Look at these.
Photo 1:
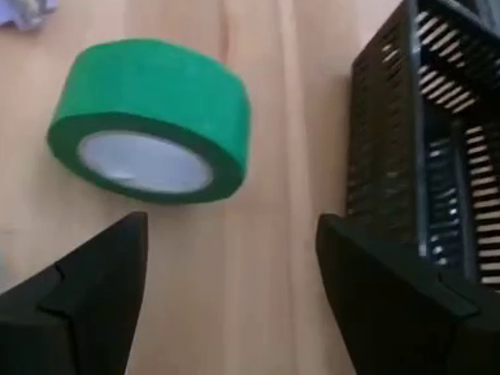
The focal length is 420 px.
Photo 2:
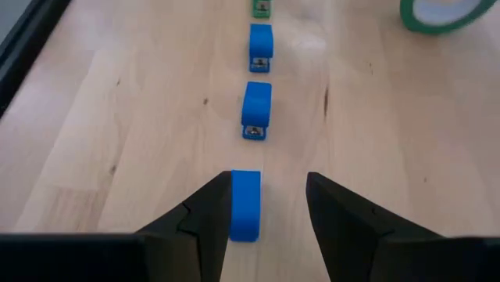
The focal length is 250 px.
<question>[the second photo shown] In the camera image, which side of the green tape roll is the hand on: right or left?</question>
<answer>left</answer>
